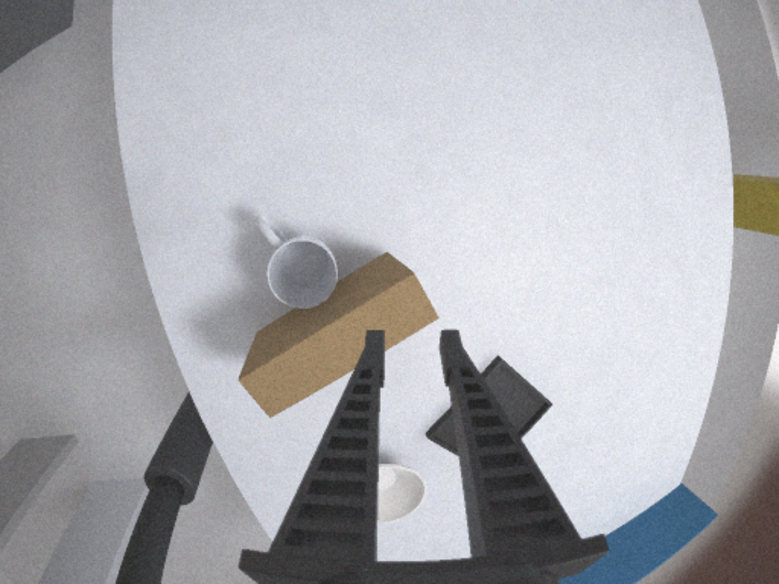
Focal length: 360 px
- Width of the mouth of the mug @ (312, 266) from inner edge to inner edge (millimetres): 67
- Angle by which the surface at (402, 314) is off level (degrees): 0
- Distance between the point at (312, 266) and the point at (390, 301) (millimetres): 142
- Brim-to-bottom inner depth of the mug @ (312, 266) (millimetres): 69
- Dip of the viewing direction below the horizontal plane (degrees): 72
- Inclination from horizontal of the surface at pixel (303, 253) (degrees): 0
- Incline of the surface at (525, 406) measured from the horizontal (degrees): 0
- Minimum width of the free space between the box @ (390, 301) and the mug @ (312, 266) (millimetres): 6
